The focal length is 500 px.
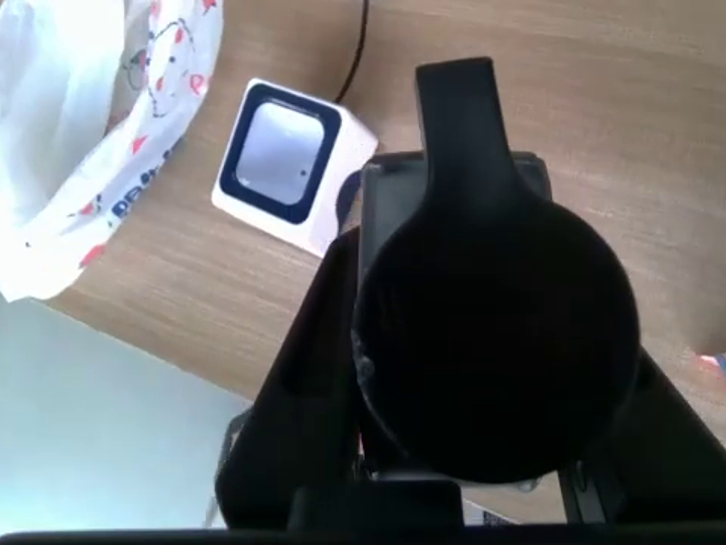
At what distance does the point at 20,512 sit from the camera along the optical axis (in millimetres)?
1388

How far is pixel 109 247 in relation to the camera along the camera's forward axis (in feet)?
1.587

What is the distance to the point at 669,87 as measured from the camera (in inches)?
13.37

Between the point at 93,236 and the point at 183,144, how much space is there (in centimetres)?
11.4

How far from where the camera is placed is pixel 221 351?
430 mm

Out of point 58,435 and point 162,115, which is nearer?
point 162,115

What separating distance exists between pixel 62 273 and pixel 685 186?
0.506 metres

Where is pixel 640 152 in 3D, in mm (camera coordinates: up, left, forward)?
(87, -200, 341)

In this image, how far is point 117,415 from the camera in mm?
1345

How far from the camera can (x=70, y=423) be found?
138.4 centimetres

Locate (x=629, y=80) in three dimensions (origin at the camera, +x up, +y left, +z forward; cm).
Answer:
(14.1, -19.6, 34.9)

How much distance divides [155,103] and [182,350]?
0.205 m

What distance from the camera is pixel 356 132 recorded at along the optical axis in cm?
37.1

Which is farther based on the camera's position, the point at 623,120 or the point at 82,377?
the point at 82,377

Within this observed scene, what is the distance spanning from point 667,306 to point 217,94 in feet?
1.372

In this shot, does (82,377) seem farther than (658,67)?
Yes

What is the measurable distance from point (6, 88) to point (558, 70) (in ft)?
1.675

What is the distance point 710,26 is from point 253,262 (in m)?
0.392

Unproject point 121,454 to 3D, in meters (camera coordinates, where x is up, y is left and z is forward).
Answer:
(-0.471, 0.619, 1.325)

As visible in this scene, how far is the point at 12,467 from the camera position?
1.415m

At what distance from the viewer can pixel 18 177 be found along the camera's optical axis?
48.8cm
